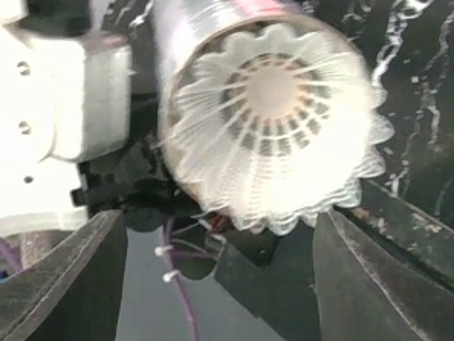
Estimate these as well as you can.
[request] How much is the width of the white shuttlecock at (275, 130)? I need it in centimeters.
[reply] It's about 6.7 centimeters across.
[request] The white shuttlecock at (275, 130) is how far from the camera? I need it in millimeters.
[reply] Estimated at 220 millimeters.
